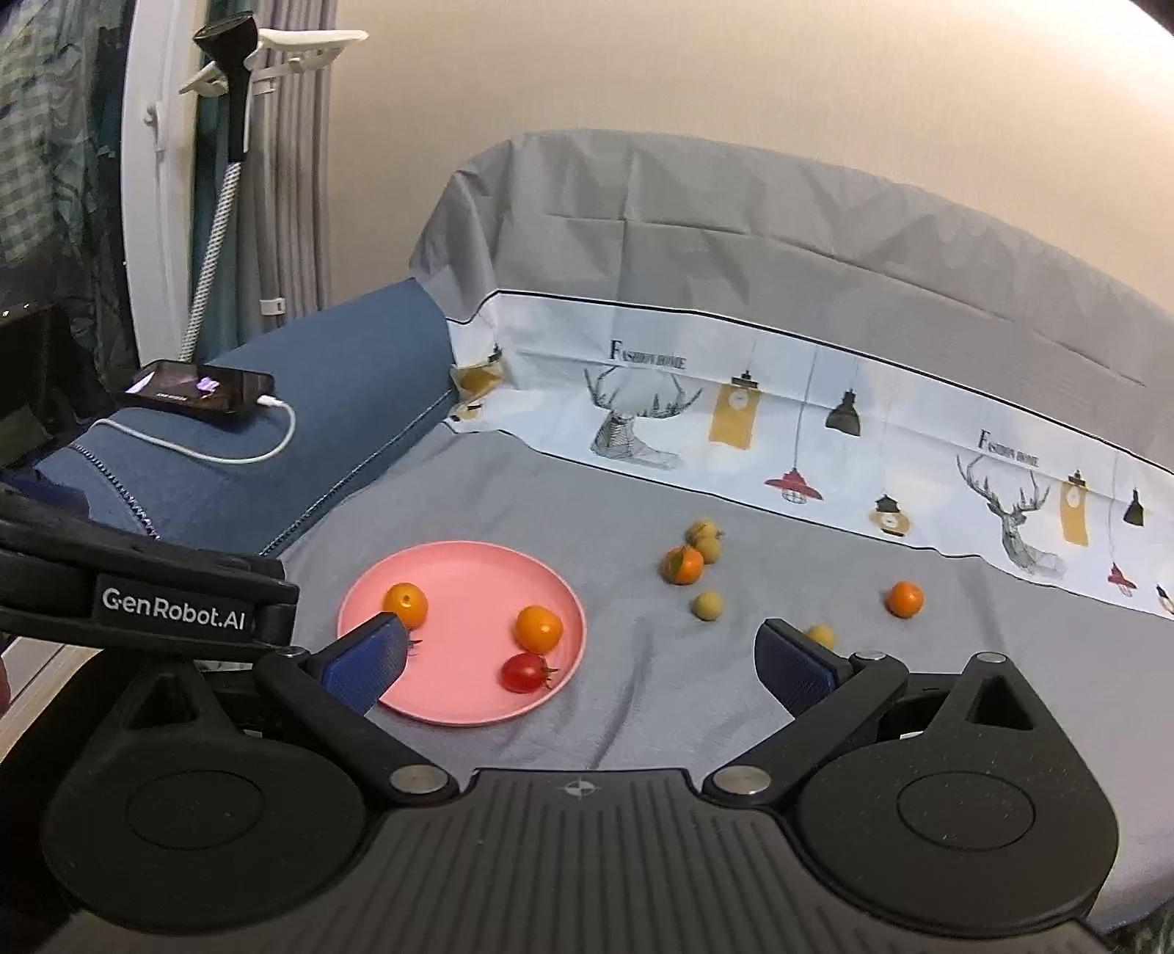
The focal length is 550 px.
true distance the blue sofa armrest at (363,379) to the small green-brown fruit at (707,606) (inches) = 17.0
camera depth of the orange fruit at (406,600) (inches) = 16.4
